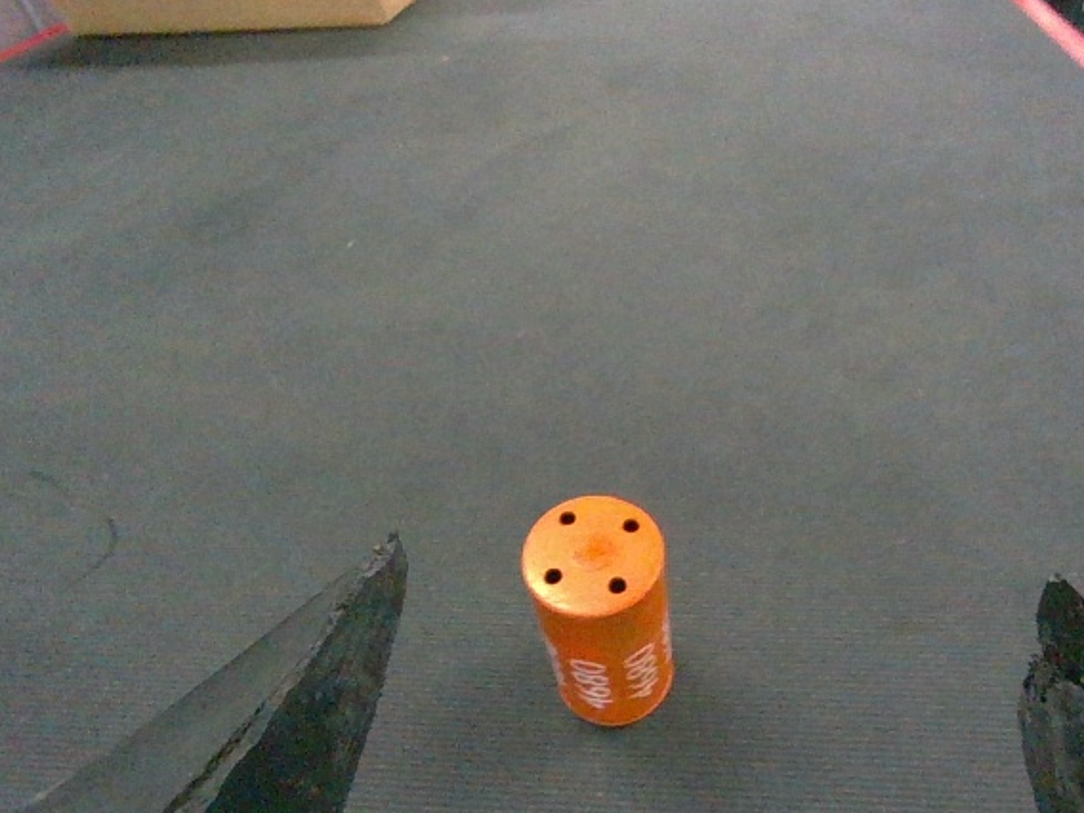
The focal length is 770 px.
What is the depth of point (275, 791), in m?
0.072
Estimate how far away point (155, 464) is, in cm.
39.9
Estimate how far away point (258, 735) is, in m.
0.069
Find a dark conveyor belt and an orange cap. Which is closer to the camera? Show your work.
Dark conveyor belt: pixel (764, 243), depth: about 52.1 cm
Orange cap: pixel (594, 552), depth: about 23.9 cm
Compare the depths: 23.9 < 52.1
Answer: orange cap
